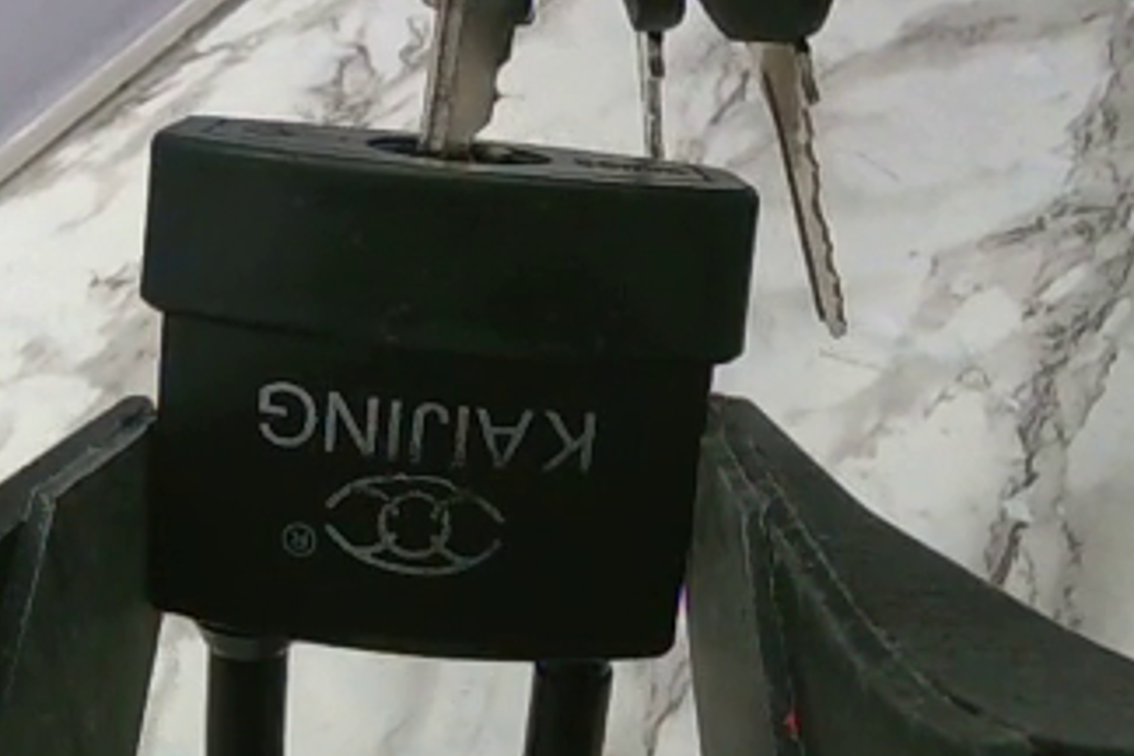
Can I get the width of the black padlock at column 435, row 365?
Looks like 50mm.
